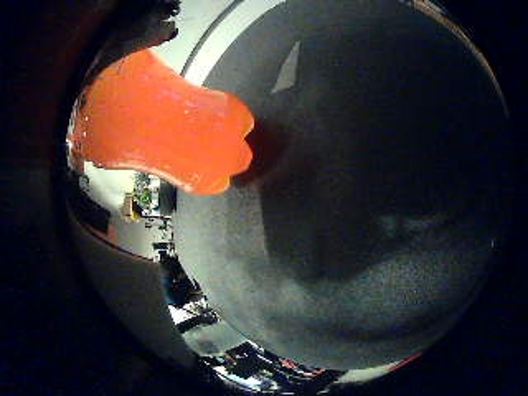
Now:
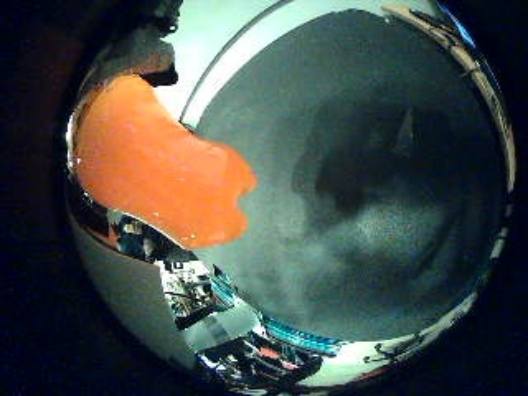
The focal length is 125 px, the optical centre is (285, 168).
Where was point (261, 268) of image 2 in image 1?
[206, 271]
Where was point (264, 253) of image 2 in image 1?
[204, 254]
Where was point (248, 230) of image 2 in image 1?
[194, 233]
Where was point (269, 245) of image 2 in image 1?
[204, 245]
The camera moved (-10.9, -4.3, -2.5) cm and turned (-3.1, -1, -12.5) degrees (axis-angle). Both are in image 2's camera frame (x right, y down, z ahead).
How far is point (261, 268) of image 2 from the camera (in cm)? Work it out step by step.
In image 1: (206, 271)
Lens distortion: too large to triangulate
Depth by eye ≈ 17.0 cm
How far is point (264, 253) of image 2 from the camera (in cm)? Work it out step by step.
In image 1: (204, 254)
Lens distortion: too large to triangulate
Depth by eye ≈ 17.4 cm
